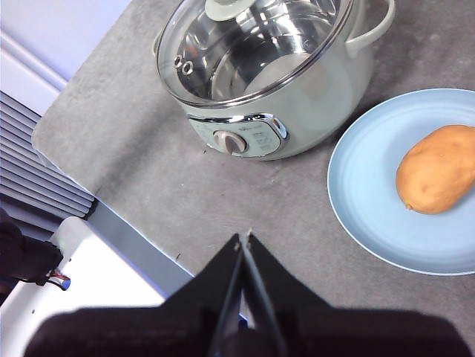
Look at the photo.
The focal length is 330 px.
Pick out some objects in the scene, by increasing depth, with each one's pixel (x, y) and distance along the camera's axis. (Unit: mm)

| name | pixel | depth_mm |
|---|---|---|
| blue plate | [364, 197] | 370 |
| electric cooking pot | [261, 79] | 493 |

